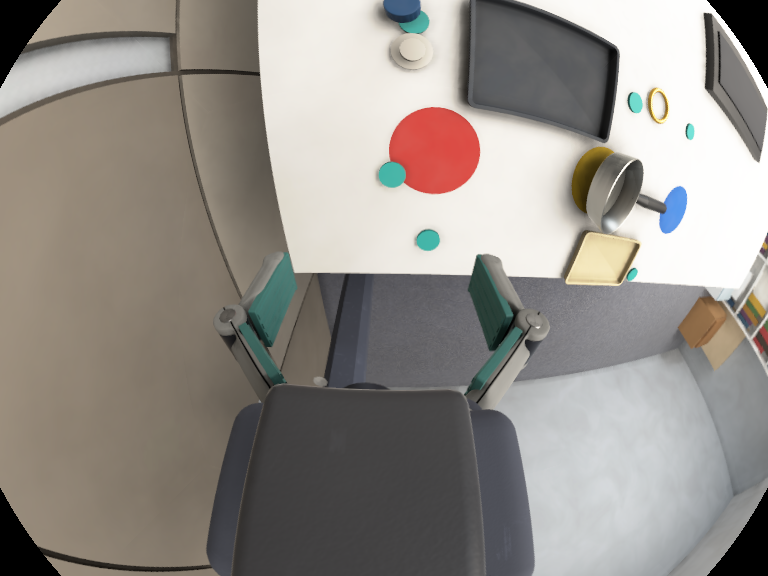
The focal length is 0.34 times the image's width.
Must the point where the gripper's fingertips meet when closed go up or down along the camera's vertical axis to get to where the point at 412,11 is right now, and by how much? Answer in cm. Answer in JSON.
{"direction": "up", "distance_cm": 25.3}

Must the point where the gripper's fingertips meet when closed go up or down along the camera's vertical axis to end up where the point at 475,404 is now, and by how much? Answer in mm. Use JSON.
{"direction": "down", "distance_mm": 43}

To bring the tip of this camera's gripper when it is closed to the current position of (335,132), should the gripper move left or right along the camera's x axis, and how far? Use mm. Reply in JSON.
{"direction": "left", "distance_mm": 54}

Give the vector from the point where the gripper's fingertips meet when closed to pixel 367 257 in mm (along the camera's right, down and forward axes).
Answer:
(-22, -34, 234)

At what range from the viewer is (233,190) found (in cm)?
52.5

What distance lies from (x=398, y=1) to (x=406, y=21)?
25mm

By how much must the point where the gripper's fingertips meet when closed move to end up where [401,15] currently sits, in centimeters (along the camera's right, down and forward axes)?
(1.8, -25.0, 1.4)

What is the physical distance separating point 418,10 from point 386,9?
0.031 meters

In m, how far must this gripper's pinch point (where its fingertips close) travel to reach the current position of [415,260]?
0.242

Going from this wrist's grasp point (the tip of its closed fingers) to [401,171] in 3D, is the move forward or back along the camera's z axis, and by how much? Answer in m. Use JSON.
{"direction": "forward", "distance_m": 0.147}

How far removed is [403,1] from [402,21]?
2.5 centimetres

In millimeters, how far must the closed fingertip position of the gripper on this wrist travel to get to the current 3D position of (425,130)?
208

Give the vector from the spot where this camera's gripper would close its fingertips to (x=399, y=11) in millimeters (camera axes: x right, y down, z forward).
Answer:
(16, -254, 11)

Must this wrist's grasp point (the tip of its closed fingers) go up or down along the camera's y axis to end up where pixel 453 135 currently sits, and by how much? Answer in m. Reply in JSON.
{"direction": "up", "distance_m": 0.163}

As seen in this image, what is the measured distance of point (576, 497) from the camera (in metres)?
1.167

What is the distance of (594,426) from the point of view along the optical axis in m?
1.603

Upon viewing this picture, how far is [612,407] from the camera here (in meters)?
1.696

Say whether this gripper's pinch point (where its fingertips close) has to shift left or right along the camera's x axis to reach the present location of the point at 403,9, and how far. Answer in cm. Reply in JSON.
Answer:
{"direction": "right", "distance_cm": 2.0}

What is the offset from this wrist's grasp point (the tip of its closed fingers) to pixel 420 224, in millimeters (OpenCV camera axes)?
(49, -74, 197)

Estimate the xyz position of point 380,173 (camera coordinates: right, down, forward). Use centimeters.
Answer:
(-0.4, -13.4, 28.5)
